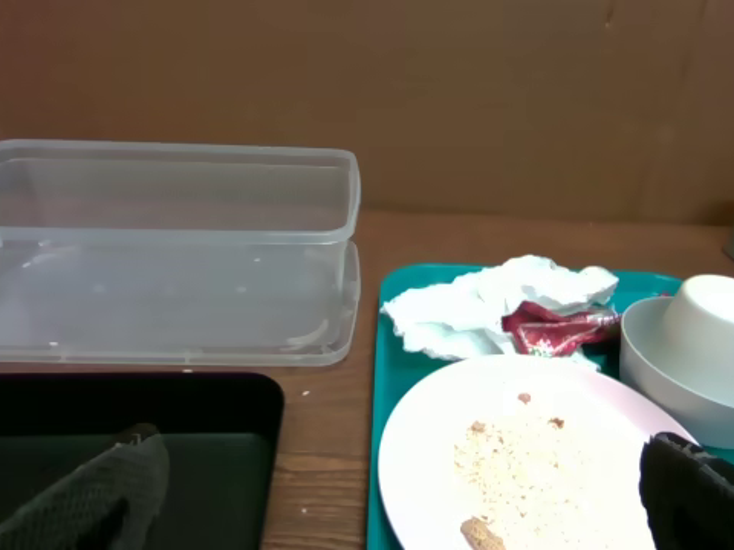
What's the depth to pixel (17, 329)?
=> 0.364 m
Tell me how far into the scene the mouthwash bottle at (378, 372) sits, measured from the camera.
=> I'd need a view that shows the mouthwash bottle, and this one doesn't.
